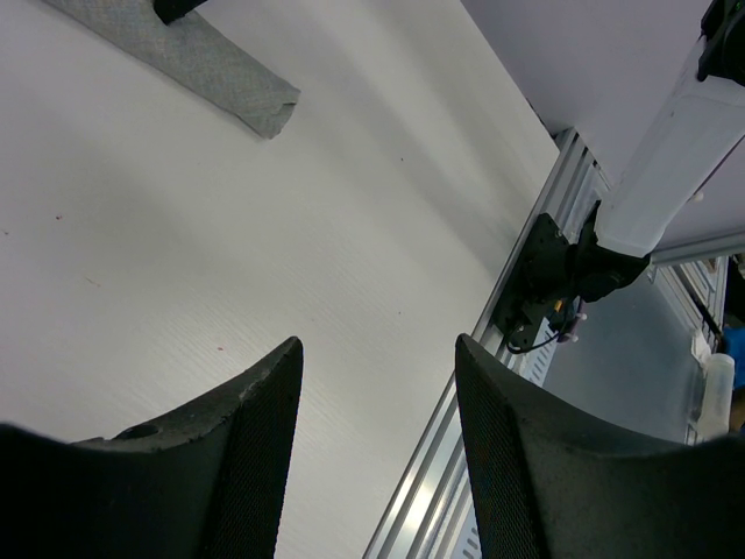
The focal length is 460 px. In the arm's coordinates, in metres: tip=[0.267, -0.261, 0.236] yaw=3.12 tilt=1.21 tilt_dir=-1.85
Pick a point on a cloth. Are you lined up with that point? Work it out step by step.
Cloth: at (187, 49)
Where the gripper would land, going straight down: (197, 371)
Gap right in the image ≈ -0.035 m
Gap up in the image ≈ 0.249 m
Image right, in the arm's axes = (cos(yaw), sin(yaw)) = (cos(3.12), sin(3.12)) = (-1.000, 0.022)
Image up, in the arm's axes = (-sin(yaw), cos(yaw)) = (-0.022, -1.000)
Move = gap right × image right + gap up × image up = -0.035 × (-1.000, 0.022) + 0.249 × (-0.022, -1.000) = (0.030, -0.250) m
New position = tip + move = (0.267, -0.261) + (0.030, -0.250) = (0.297, -0.511) m
Length of the move = √(0.030² + (-0.250)²) = 0.252 m
Lined up (within 0.02 m)? 0.252 ≥ 0.02, so no
